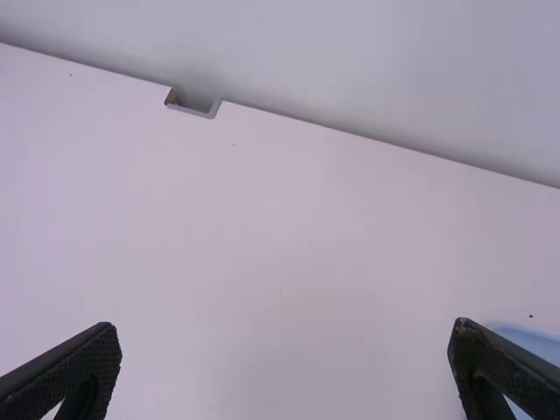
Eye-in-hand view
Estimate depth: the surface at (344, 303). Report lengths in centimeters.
33.2 centimeters
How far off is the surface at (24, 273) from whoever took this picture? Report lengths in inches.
12.6 inches
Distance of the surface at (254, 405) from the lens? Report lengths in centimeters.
29.1 centimeters
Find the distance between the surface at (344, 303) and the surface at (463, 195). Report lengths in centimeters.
19.2 centimeters
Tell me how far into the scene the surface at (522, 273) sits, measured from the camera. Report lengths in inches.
14.0 inches
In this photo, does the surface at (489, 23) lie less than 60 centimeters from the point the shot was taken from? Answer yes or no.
Yes
